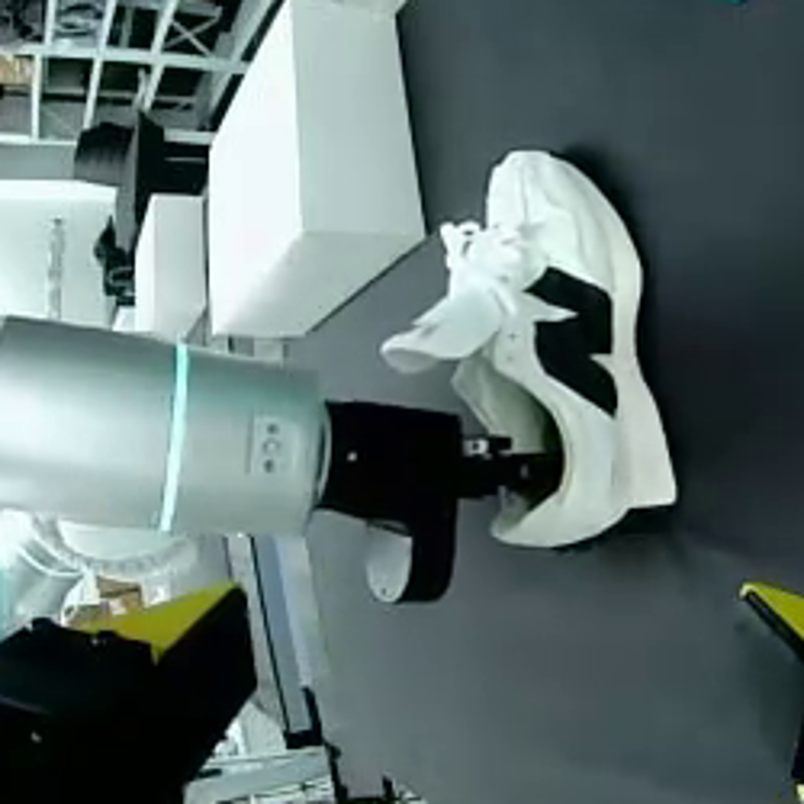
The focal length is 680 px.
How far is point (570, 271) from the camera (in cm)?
44.9
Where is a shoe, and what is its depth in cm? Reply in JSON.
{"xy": [535, 323], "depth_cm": 42.7}
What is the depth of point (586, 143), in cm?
50.6
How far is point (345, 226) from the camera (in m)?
0.639
